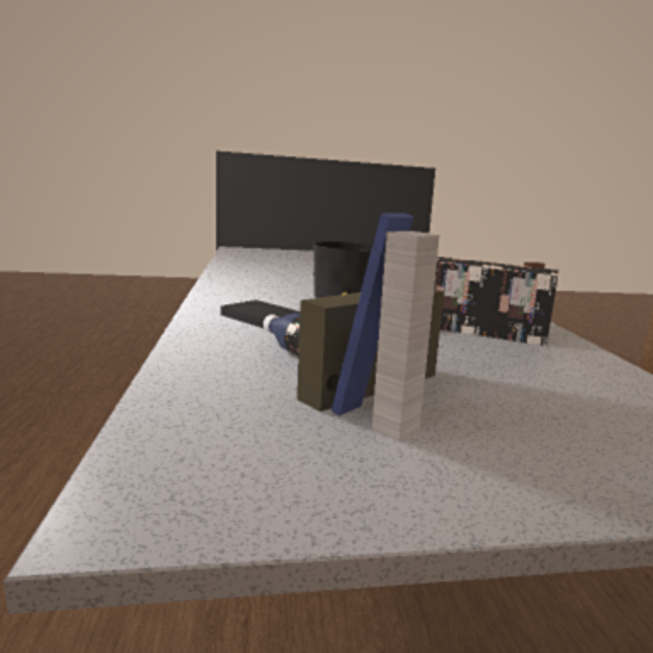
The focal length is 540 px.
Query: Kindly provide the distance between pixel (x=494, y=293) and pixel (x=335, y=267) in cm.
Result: Around 36.5 cm
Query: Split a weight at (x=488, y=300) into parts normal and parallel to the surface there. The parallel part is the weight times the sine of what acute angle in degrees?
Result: Around 90°
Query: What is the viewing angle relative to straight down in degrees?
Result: Around 75°
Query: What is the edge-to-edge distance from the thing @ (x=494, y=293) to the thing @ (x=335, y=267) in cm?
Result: Around 16.6 cm
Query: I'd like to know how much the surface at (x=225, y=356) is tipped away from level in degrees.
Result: Around 0°
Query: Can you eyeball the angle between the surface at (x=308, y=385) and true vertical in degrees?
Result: Around 0°
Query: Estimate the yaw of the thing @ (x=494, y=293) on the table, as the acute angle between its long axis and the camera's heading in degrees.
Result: Around 67°
